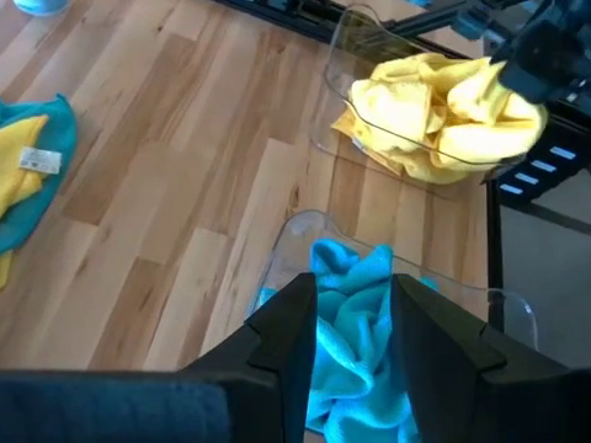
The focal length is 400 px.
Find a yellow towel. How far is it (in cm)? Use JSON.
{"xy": [437, 122], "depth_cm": 47.6}
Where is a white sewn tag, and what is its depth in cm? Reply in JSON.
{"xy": [38, 160], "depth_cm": 37.0}
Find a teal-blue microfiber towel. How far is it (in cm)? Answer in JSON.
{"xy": [358, 400], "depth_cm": 29.9}
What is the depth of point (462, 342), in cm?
6.8
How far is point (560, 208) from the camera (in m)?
1.839
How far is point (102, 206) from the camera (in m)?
0.405
